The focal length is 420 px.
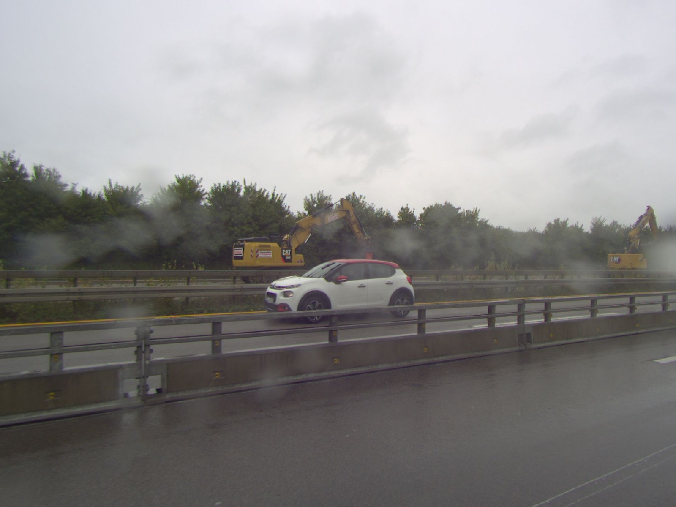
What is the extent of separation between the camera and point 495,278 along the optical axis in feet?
56.8

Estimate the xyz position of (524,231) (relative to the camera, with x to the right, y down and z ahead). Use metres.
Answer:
(25.26, -2.82, 55.54)

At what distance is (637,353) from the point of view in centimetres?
785

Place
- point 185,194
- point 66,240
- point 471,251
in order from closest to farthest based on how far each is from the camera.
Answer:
point 66,240 < point 185,194 < point 471,251

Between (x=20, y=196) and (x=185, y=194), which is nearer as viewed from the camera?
(x=20, y=196)

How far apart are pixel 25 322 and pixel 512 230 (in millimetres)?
56400

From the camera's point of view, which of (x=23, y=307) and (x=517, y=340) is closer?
(x=517, y=340)

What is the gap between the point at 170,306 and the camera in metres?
11.5

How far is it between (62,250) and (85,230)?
2.06m

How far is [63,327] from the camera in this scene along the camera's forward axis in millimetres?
8642

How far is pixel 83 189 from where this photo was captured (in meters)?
32.5

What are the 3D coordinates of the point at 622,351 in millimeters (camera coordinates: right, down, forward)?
(6225, 2057, 8877)

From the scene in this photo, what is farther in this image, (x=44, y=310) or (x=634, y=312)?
(x=44, y=310)

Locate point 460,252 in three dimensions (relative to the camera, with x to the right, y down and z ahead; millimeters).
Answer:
(14614, -128, 49030)

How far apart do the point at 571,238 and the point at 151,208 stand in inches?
2222

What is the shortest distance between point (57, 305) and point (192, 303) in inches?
128

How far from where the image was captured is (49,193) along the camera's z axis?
3076 cm

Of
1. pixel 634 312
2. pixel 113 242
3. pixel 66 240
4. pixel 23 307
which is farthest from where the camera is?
pixel 113 242

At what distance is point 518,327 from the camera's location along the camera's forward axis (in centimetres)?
710

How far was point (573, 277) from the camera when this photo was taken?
20224mm

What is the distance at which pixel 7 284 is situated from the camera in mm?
10237

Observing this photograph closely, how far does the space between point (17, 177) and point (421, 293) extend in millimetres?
33069

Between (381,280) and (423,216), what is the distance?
39.2 m
